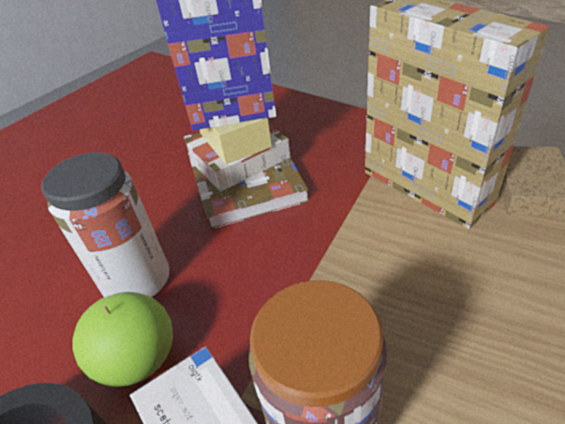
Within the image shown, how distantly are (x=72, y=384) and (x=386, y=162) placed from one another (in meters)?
0.401

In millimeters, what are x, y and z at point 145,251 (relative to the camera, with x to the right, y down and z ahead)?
(-129, 38, 441)

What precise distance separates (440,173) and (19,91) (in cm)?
248.2

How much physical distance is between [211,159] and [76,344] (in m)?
0.263

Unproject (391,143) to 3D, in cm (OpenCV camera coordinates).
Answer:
(12.8, -8.1, 52.0)

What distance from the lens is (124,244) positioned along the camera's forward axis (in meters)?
0.417

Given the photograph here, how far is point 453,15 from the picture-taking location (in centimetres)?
41.0

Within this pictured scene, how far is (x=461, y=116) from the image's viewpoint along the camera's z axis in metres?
0.426

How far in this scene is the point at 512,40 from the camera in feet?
1.187

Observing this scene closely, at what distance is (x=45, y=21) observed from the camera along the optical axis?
236.3 centimetres

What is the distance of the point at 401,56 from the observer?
0.446 m

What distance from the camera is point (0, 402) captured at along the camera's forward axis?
14.13 inches

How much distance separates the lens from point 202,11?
44.4 cm

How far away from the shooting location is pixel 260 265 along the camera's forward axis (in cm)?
49.4

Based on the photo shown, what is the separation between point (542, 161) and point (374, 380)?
41.1 centimetres

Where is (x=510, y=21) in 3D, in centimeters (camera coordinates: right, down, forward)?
(20.4, -17.0, 39.0)
